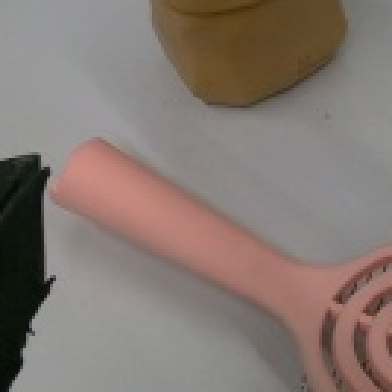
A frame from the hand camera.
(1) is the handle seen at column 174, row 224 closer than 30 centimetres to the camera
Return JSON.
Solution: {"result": true}
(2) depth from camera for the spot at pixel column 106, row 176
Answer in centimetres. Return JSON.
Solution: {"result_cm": 23}
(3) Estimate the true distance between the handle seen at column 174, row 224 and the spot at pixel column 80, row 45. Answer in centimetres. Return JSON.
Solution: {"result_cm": 13}
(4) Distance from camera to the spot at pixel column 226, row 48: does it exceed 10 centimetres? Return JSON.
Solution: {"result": true}
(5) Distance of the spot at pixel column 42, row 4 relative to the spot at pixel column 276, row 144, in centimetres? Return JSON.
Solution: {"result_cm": 16}
